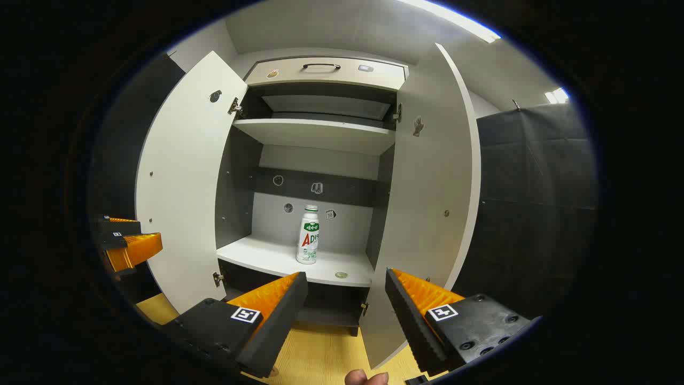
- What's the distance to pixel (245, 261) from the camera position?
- ~16.0 inches.
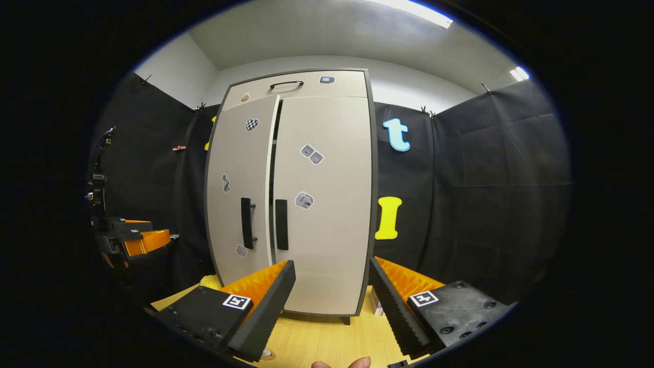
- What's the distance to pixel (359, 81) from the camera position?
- ~17.1 inches.
